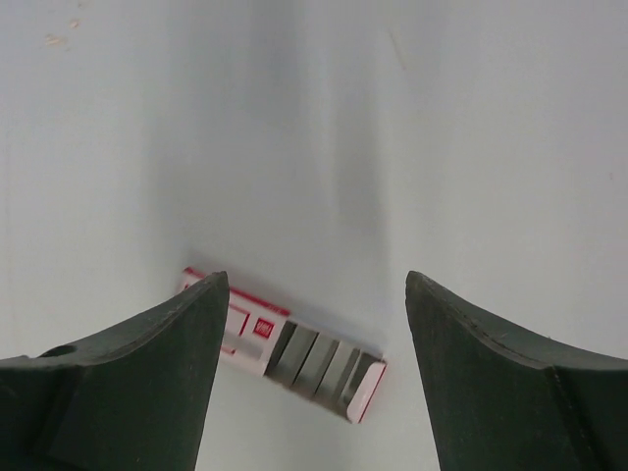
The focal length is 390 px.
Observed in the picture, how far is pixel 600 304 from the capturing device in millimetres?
214

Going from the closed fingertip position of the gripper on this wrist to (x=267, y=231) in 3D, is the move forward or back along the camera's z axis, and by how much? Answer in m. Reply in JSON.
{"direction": "forward", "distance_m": 0.089}

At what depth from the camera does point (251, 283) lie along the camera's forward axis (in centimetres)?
23.9

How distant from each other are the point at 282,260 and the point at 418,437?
0.132 meters

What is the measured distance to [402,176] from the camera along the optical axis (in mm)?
229

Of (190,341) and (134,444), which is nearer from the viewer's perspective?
(134,444)

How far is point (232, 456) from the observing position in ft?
0.782

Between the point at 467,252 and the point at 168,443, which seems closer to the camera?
the point at 168,443

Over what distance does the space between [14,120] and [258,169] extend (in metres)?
0.179

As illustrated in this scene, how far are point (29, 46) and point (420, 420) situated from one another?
1.162ft

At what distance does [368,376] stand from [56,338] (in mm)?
209

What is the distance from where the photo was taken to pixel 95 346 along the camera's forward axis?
78 millimetres

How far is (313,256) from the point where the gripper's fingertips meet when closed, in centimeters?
8.5

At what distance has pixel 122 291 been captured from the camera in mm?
250

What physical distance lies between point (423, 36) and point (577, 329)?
192 millimetres

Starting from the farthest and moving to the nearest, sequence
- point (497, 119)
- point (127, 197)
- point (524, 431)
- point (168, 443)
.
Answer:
point (127, 197) → point (497, 119) → point (168, 443) → point (524, 431)

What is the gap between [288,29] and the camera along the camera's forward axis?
9.38 inches

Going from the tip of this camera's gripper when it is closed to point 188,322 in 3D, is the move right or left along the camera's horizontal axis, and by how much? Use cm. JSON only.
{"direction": "left", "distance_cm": 3.4}

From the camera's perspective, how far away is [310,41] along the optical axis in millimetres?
236

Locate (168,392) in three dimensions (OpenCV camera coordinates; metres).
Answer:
(-0.036, 0.037, 0.091)

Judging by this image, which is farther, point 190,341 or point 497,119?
point 497,119

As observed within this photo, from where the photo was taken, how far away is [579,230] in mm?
216

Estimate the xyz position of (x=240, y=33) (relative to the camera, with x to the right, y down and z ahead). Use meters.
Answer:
(-0.049, -0.130, 0.242)

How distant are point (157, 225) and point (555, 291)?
9.64 inches

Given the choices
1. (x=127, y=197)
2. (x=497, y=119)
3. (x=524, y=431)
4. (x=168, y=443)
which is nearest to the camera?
(x=524, y=431)

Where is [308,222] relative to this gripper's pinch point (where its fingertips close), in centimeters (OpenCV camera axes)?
(-0.5, -2.7, 8.6)

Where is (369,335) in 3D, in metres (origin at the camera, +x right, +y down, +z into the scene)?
(0.030, 0.058, 0.229)
